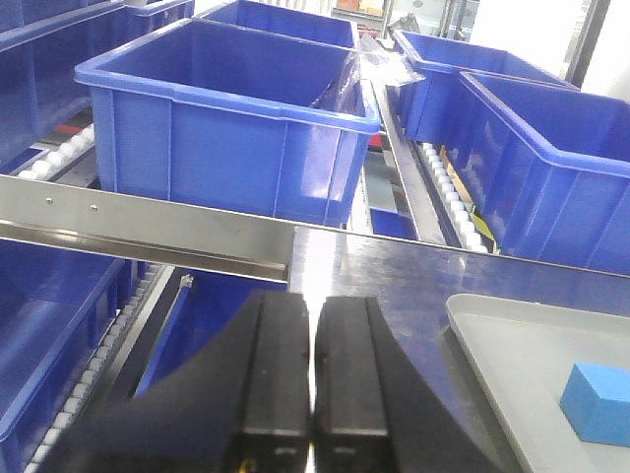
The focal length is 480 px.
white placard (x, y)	White placard not visible.
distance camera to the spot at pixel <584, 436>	32.0 cm.
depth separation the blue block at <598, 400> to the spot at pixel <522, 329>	13.4 cm.
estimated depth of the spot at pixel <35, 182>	59.0 cm.
